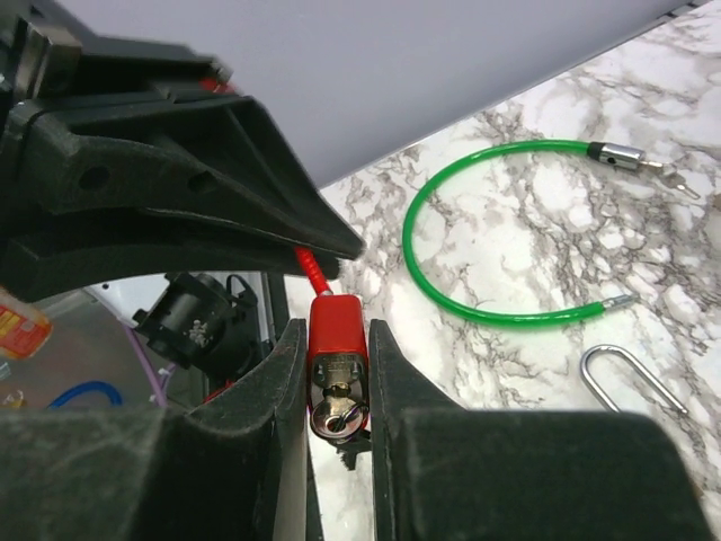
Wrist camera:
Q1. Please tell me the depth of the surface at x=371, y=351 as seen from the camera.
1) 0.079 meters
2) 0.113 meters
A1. 2)

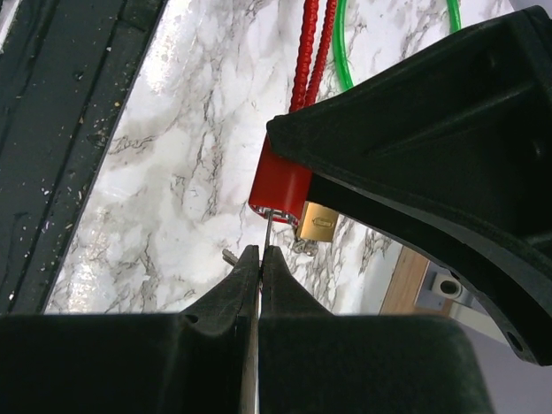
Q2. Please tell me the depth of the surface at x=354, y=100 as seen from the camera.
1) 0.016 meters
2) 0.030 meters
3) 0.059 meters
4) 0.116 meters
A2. 4)

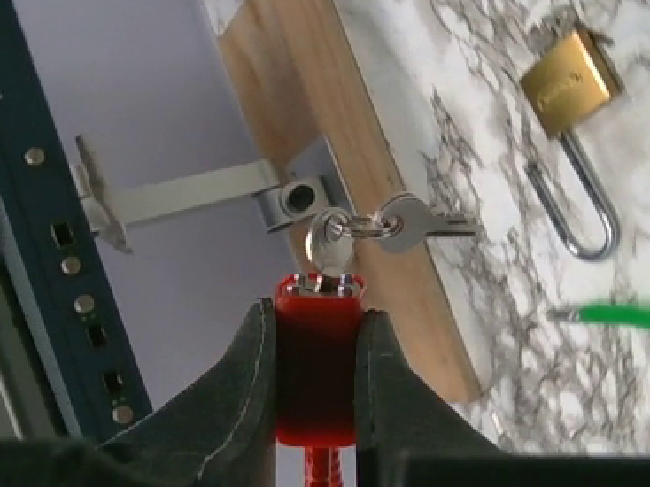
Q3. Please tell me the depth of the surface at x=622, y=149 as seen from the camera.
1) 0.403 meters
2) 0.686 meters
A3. 1)

